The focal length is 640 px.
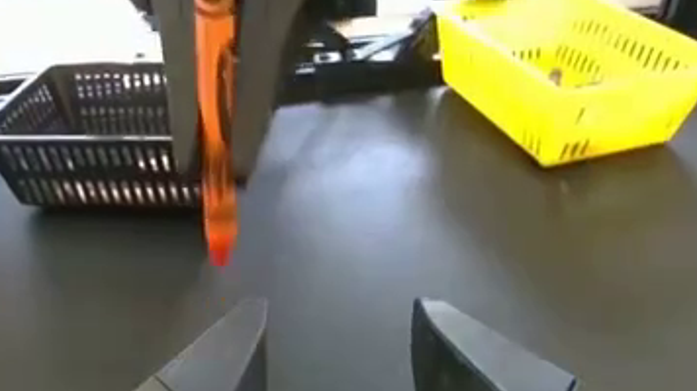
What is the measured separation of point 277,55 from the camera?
154 millimetres

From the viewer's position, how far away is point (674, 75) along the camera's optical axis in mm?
369

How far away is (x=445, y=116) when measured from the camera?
452 mm

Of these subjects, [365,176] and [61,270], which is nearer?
[61,270]

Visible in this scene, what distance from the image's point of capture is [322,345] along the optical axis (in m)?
0.268

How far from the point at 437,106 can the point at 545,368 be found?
39.6 cm

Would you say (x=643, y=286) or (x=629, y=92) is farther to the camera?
(x=629, y=92)

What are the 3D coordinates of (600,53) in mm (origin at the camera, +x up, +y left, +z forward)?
(97, -170, 463)

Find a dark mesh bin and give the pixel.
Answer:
[85,137]

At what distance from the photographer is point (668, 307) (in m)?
0.292

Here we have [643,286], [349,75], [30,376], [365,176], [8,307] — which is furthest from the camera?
[349,75]

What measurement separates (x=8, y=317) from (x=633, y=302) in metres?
0.284

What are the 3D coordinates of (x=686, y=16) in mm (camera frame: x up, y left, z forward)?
(135, -253, 521)

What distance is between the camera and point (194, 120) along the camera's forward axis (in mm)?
152

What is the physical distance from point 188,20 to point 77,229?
0.725 feet

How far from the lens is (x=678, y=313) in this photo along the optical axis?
290mm

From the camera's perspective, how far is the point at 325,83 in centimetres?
48.3

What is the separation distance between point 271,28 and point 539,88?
0.245 meters
